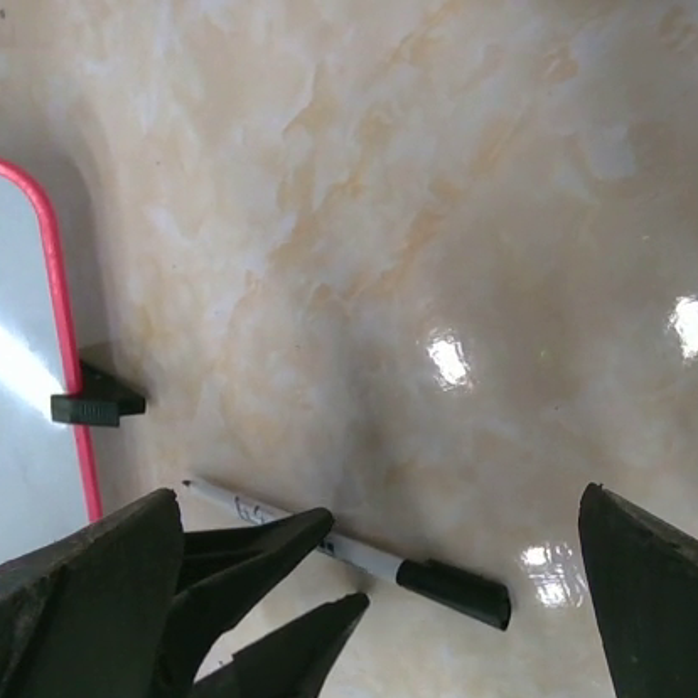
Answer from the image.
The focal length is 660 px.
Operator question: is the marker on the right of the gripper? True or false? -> True
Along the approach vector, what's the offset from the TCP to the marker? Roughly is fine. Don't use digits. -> Two centimetres
